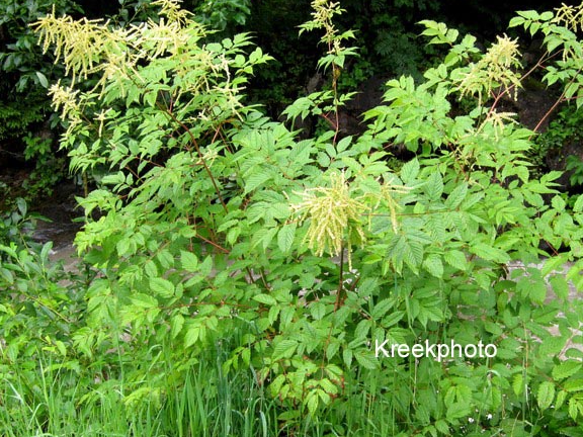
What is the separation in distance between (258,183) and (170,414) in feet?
2.84

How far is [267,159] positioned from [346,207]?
29.0 inches

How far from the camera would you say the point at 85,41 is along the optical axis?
279 cm

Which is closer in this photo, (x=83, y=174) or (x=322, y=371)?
(x=322, y=371)

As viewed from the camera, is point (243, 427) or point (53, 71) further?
point (53, 71)

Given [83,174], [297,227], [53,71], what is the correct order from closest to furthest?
[297,227]
[83,174]
[53,71]

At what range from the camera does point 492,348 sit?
2.78 metres

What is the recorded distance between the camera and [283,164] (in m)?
2.86

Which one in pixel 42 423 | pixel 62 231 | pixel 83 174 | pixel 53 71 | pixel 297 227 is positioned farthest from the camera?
pixel 62 231

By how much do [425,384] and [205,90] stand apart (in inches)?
51.4

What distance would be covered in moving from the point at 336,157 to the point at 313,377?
736 millimetres

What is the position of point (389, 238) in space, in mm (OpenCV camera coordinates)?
(279, 56, 2374)

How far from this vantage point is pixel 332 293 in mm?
2911

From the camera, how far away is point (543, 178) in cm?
295

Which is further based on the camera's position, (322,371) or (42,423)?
(42,423)

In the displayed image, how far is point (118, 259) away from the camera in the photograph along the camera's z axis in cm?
321

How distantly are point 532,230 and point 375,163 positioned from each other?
70 centimetres

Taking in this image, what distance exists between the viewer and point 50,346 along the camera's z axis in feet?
11.1

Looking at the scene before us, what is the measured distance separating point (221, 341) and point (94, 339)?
0.67 meters

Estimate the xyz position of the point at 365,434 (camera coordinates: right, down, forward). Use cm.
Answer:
(25, 73, 279)

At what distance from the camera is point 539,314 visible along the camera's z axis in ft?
9.16

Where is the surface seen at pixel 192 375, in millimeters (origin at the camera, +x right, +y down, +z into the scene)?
(-344, 551, 2941)

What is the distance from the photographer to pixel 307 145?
2.90m
